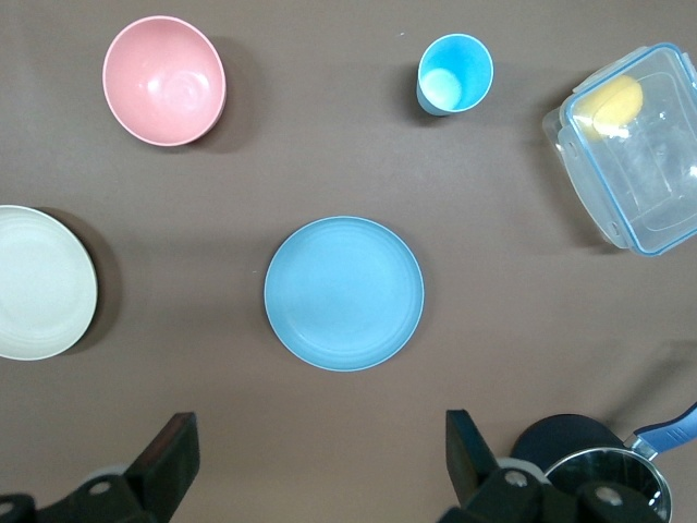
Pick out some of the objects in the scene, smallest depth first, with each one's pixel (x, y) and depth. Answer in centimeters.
1. yellow lemon: [607, 111]; 44.9 cm
2. clear plastic container: [625, 138]; 45.1 cm
3. saucepan with blue handle: [571, 450]; 49.6 cm
4. pink bowl: [163, 81]; 49.8 cm
5. blue cup: [455, 72]; 50.0 cm
6. white plate: [48, 279]; 54.1 cm
7. blue plate: [343, 293]; 54.5 cm

